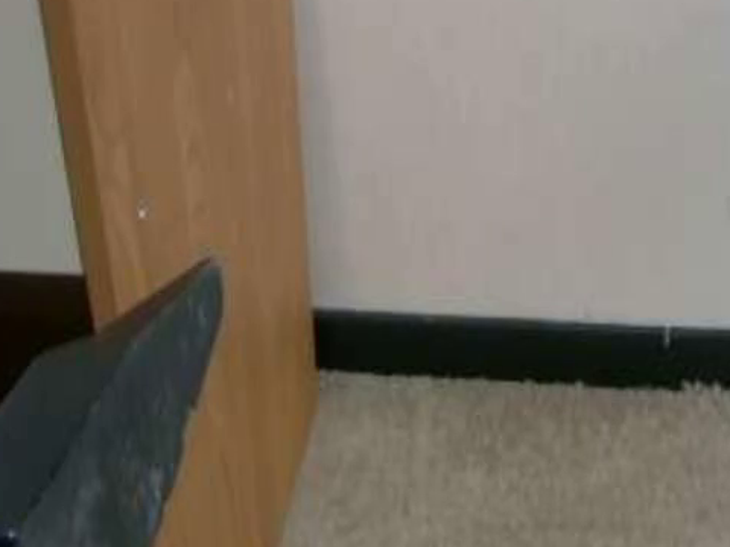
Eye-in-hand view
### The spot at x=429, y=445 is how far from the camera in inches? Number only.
27.8

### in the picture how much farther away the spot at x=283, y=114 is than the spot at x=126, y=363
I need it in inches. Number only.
20.4

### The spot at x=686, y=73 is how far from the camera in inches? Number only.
26.0

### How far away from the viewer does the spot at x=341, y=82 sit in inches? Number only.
27.8

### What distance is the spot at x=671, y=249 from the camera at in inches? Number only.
29.0

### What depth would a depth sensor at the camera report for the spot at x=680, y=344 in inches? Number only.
29.9

